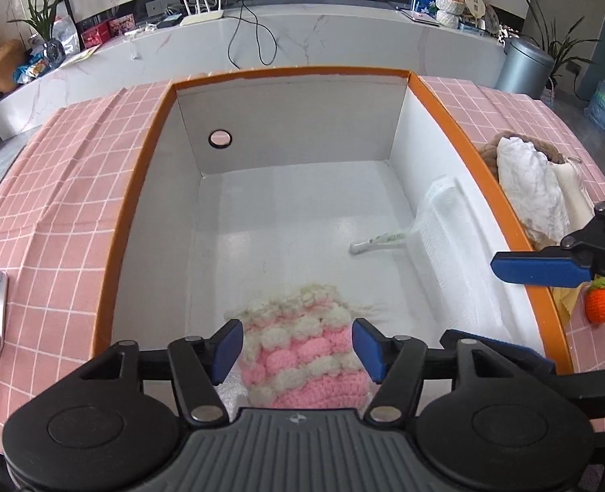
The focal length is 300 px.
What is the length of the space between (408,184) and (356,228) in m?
0.07

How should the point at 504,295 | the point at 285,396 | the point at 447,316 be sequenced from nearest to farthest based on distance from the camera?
the point at 504,295, the point at 285,396, the point at 447,316

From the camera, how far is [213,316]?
0.22 metres

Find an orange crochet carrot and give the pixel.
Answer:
(601, 303)

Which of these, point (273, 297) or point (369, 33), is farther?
point (369, 33)

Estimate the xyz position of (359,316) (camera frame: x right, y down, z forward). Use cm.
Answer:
(4.3, 5.3, 22.2)

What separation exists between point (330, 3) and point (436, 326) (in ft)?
5.05

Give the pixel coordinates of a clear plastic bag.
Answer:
(447, 242)

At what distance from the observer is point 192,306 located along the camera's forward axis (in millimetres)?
226

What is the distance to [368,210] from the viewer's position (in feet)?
0.90

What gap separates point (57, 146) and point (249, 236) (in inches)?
16.46

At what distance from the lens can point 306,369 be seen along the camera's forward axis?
0.18 m

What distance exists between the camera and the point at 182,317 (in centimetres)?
21.4

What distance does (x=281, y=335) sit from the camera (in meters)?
0.19

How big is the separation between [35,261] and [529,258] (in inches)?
17.01

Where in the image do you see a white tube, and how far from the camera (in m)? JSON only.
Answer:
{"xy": [377, 242], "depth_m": 0.254}

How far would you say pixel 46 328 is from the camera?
0.682 ft

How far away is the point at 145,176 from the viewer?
6.36 inches

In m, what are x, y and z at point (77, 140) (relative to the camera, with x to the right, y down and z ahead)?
(-0.359, -0.173, 0.366)

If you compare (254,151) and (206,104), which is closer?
(206,104)

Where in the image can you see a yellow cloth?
[566, 303]
